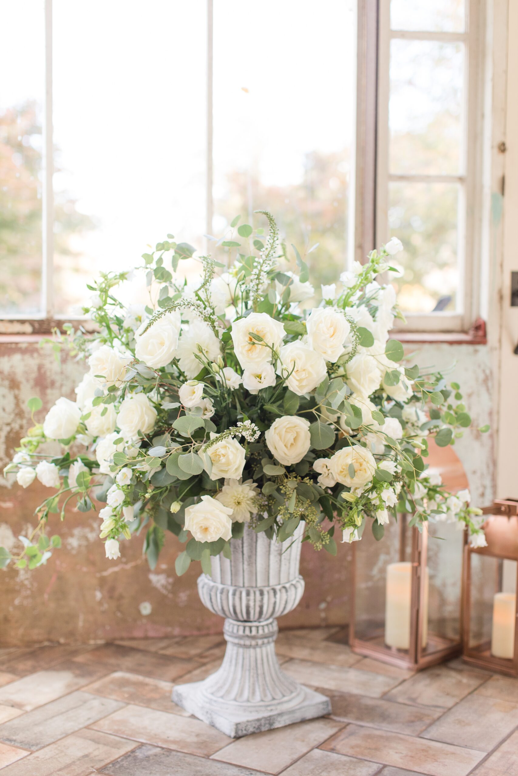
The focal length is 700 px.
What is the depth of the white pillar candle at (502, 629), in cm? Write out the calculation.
Edge pixels: (505, 592), (502, 658)
Real span ≈ 17.3 cm
Apparent span = √((505 − 502)² + (658 − 592)²) = 66 px
Depth = focal length × real span / apparent span = 700 × 17.3 / 66 = 183.5 cm
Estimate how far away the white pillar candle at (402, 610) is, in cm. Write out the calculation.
Edge pixels: (407, 562), (406, 649)
Real span ≈ 23.5 cm
Apparent span = √((407 − 406)² + (649 − 562)²) = 87 px
Depth = focal length × real span / apparent span = 700 × 23.5 / 87 = 189.1 cm
